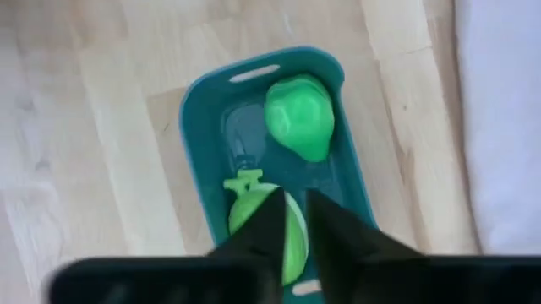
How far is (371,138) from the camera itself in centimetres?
20.9

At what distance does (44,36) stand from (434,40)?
0.303m

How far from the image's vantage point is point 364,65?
20.7 cm

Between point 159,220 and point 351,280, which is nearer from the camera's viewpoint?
point 351,280

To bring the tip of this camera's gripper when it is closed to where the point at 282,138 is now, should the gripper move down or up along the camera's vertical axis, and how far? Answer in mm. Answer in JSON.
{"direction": "up", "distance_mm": 29}

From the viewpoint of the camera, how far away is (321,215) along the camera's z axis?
83 mm

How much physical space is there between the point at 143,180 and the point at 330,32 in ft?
0.608

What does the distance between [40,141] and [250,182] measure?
178 mm

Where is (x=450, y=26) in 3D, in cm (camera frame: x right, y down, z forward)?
(13.4, -9.7, 20.4)

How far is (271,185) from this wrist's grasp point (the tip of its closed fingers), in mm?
72

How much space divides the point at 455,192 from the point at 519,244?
0.053 metres

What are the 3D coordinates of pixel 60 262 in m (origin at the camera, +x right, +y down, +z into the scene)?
(-0.174, 0.088, 0.221)

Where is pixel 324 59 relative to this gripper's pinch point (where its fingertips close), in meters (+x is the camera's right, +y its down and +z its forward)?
(0.020, -0.074, 0.048)

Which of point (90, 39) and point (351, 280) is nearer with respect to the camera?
point (351, 280)

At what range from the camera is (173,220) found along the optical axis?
0.217m

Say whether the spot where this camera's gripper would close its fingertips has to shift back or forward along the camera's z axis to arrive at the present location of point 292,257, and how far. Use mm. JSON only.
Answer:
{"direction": "forward", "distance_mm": 51}

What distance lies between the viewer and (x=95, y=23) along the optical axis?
0.695ft

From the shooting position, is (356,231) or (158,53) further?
(158,53)

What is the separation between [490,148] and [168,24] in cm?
26.0

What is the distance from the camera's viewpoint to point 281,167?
0.209 m

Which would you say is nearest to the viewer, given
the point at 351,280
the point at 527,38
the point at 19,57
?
the point at 351,280

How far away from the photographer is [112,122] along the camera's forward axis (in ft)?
0.706

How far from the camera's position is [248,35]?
0.685 ft

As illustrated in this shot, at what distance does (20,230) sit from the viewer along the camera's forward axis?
22.1cm

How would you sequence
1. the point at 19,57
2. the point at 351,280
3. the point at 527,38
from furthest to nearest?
the point at 19,57 → the point at 527,38 → the point at 351,280

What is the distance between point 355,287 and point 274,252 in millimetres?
19

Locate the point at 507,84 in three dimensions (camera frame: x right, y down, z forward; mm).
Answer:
(168, -50, 193)
